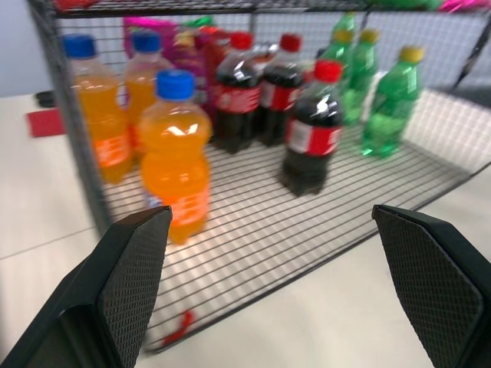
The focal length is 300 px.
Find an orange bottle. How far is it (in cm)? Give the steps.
Location: (174, 126)
Endpoints: (143, 156), (205, 156)
Size in the image = 205 − 143 = 62 px
Actual size ≈ 5.0 cm
Distance = focal length × actual size ÷ size in the image = 300 × 5.0 ÷ 62 = 24.2 cm
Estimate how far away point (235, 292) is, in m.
0.257
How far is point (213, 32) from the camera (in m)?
0.543
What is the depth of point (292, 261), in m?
0.288
